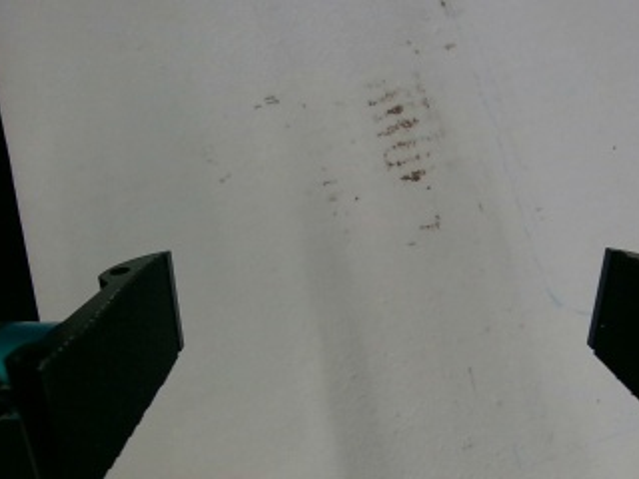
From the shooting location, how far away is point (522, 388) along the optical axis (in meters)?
0.26

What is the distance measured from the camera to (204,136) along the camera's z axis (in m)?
0.28

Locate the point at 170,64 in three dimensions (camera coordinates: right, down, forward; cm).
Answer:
(-9.5, -11.2, 28.1)

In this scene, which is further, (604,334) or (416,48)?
(416,48)

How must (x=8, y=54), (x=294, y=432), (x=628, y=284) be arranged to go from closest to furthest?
(x=628, y=284) < (x=294, y=432) < (x=8, y=54)

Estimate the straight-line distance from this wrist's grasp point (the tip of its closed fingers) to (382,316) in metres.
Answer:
0.16

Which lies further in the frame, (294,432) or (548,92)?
(548,92)

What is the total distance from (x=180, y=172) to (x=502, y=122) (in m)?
0.21

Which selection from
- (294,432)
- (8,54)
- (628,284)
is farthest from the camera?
(8,54)

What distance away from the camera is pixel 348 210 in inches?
10.70

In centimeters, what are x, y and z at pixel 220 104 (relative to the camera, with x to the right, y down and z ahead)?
(-6.3, -8.6, 27.9)

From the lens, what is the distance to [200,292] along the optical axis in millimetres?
263

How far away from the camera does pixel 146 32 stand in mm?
283

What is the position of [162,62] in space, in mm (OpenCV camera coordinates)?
(-100, -113, 281)

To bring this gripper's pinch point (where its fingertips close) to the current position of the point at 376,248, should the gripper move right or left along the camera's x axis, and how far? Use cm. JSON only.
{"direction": "right", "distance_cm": 2.2}

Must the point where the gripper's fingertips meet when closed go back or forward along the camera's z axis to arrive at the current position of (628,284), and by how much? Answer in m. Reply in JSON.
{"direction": "back", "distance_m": 0.025}

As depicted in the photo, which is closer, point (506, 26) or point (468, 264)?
point (468, 264)

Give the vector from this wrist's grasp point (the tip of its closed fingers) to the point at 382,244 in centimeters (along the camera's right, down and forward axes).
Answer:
(2.6, -0.3, 15.8)

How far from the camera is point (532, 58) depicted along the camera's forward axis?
0.29m

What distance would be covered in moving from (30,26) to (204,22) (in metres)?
0.11

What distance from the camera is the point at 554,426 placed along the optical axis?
0.844 feet

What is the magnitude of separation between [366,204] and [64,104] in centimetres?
19.9

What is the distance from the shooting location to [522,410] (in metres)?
0.26

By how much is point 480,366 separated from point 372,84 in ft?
0.63

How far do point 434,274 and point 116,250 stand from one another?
0.636ft

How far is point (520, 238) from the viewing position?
273mm

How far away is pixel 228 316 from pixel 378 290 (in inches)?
3.61
